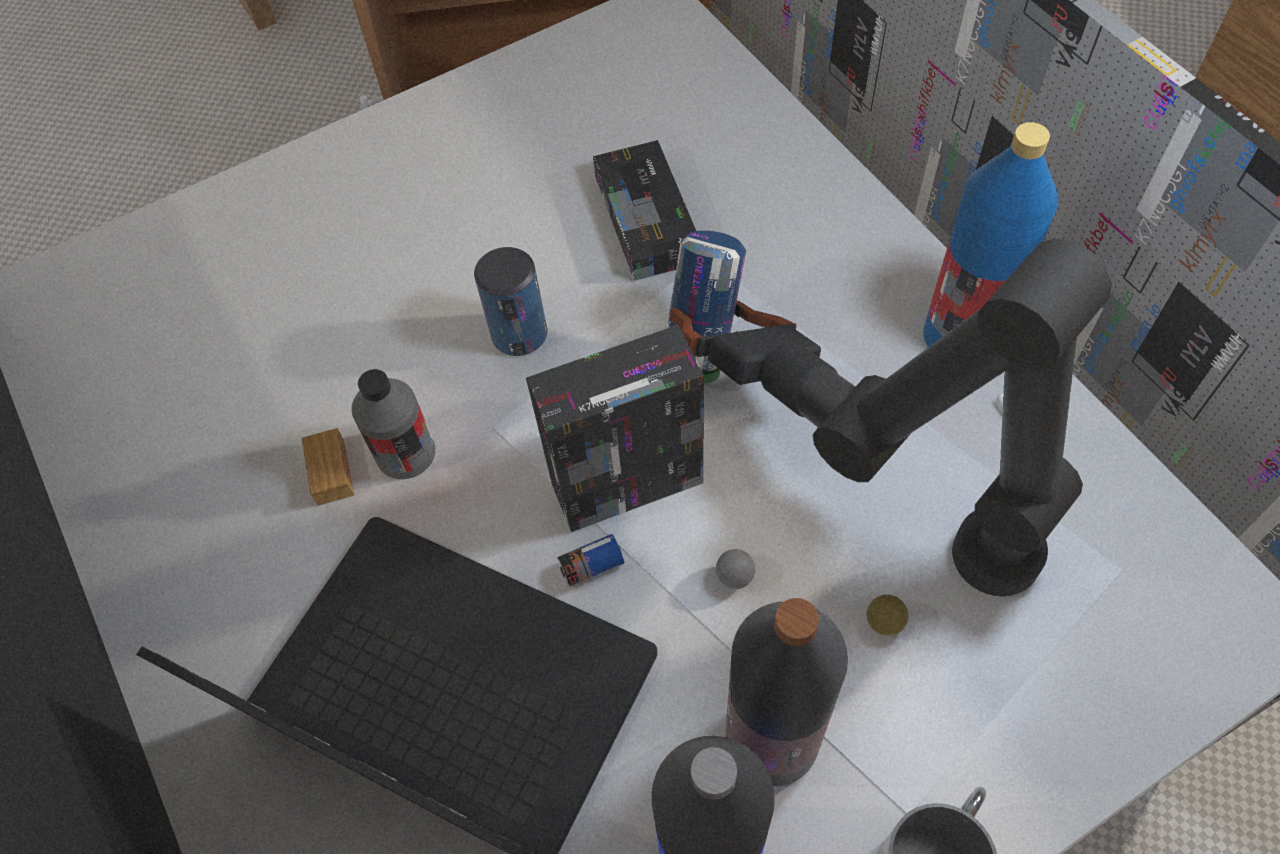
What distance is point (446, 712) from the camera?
3.470ft

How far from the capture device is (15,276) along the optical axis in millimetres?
1377

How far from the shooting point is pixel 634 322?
4.252 ft

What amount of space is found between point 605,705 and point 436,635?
18.4cm

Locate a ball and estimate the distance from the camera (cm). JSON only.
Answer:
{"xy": [887, 615], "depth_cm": 105.9}

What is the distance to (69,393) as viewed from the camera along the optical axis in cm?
128.3

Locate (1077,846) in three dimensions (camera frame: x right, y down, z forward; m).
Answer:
(0.650, 0.624, 1.651)

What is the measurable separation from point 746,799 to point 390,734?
42.8 centimetres

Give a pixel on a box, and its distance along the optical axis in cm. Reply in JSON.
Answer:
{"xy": [644, 207], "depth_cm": 133.6}

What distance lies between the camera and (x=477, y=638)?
109.5 cm

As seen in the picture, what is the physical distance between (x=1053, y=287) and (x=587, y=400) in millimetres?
405

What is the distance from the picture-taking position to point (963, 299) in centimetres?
115.3

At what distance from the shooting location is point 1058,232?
1260mm

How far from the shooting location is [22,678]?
0.874 metres

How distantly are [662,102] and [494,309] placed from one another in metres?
0.452

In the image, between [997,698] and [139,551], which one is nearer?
[997,698]

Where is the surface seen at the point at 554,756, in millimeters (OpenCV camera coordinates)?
(-79, 306, 1032)

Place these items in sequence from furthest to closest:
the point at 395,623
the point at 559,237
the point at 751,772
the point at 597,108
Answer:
the point at 597,108 → the point at 559,237 → the point at 395,623 → the point at 751,772

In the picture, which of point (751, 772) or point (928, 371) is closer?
point (751, 772)
